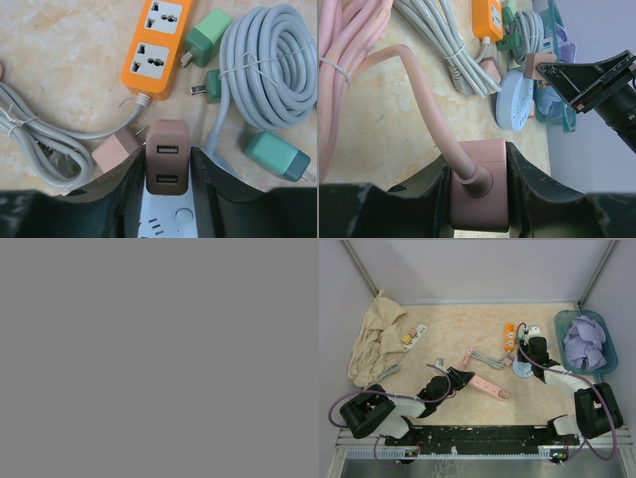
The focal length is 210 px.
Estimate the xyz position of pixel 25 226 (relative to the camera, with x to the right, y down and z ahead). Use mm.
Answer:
(-20, 16, 34)

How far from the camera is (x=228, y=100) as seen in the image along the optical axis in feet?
0.556

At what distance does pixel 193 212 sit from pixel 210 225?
0.351 feet

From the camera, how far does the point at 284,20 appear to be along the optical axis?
0.165 metres

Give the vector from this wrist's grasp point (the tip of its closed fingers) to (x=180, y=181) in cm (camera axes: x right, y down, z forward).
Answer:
(0.6, 1.7, -1.7)

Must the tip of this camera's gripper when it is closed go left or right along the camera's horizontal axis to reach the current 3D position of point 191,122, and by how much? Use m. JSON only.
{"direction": "right", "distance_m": 0.029}

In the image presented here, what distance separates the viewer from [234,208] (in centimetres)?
4.7

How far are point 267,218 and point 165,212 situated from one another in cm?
15.3

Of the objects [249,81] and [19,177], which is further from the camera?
[19,177]

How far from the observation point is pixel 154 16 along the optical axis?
0.222 m

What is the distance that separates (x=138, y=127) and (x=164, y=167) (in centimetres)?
11.6

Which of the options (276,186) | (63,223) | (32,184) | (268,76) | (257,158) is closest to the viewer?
(63,223)

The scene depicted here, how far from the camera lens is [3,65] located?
0.278 meters

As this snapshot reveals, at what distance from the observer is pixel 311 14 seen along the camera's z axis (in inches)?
9.01

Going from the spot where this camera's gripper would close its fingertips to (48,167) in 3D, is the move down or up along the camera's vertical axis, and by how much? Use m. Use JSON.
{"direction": "down", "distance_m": 0.023}

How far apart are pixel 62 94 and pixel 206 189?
8.98 inches

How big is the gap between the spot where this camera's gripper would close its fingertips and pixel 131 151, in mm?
70

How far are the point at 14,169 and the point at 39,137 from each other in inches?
2.56

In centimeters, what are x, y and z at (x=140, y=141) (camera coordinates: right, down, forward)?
(-1.8, 2.3, 22.8)

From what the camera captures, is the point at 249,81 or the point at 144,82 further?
the point at 144,82

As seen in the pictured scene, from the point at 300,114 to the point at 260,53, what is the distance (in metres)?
0.076

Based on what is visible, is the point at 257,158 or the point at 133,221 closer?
the point at 133,221

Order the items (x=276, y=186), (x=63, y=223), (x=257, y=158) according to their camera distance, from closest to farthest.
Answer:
(x=63, y=223) < (x=257, y=158) < (x=276, y=186)

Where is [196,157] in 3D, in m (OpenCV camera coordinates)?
(0.021, 0.021, 0.116)

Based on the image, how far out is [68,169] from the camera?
225 millimetres

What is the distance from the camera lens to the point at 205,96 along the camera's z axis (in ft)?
0.765

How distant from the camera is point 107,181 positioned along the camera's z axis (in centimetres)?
8.6
